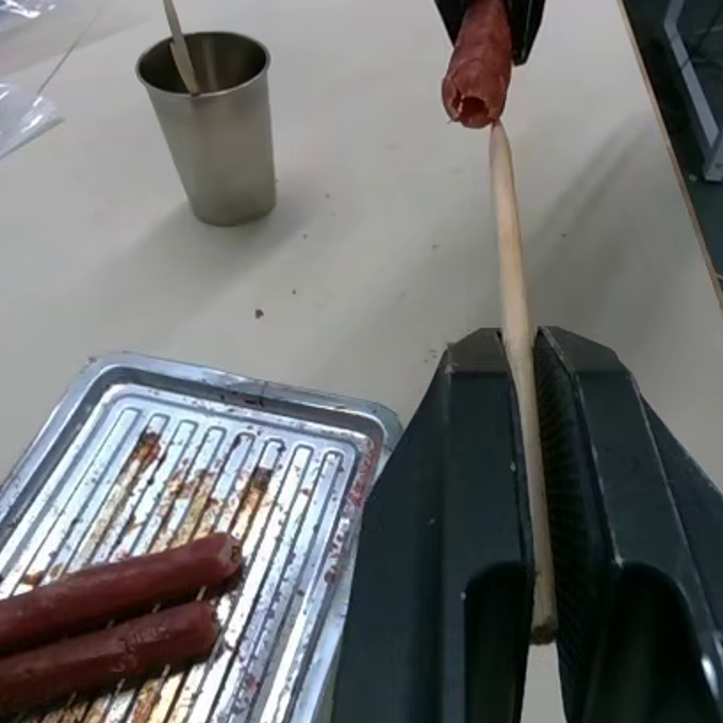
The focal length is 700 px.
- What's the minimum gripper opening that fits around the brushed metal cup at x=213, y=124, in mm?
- 53 mm
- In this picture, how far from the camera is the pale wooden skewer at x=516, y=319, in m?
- 0.100 m
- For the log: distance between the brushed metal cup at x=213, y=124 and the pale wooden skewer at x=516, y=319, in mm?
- 286 mm
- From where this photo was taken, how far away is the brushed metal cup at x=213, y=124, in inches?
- 13.3 in
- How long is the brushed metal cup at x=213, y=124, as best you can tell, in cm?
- 9.9 cm
